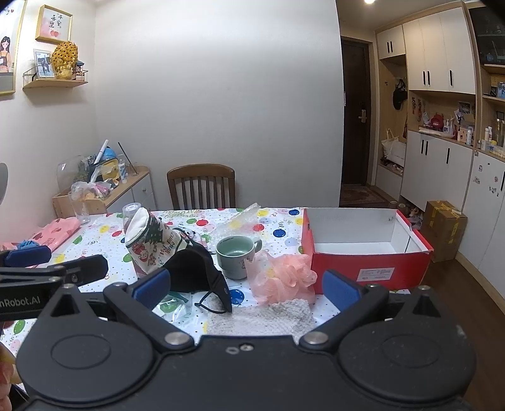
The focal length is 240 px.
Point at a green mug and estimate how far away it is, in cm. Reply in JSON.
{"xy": [235, 259], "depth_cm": 48.6}
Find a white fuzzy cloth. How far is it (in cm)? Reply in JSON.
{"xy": [290, 317], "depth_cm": 36.8}
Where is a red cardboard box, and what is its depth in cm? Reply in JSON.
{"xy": [369, 244], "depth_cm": 60.6}
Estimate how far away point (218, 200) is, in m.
1.511
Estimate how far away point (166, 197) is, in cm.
154.7
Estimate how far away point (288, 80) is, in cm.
124.4
